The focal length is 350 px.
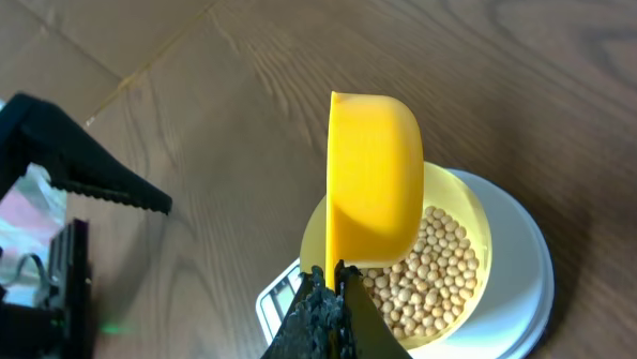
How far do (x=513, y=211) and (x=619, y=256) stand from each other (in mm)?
69

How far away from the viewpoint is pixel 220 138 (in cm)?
50.9

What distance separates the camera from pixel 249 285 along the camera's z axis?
0.352 m

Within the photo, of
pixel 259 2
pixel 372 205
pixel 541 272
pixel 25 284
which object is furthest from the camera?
pixel 259 2

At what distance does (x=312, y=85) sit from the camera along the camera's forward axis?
1.511ft

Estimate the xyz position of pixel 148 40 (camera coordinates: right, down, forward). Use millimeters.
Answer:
(-389, -319, 788)

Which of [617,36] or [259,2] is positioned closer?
[617,36]

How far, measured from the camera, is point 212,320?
1.164 ft

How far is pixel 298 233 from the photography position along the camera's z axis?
353 millimetres

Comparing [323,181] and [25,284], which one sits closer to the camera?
[323,181]

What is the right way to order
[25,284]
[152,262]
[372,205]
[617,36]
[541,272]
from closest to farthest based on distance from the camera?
[372,205] → [541,272] → [617,36] → [152,262] → [25,284]

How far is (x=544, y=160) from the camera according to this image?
0.266m

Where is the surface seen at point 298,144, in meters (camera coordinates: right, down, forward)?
(-0.024, -0.042, 0.417)

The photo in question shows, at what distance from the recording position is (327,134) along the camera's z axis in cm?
40.0

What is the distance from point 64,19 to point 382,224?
0.879m

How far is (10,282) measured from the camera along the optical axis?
1.581ft

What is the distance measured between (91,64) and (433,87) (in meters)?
0.775

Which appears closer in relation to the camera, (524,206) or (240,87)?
(524,206)

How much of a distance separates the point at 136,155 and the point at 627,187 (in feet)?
2.172

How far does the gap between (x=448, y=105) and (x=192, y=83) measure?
49.2 cm

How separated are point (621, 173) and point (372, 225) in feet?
0.764

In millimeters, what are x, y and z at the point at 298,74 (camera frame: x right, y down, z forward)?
(-28, -148, 488)

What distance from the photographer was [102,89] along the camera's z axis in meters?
0.817
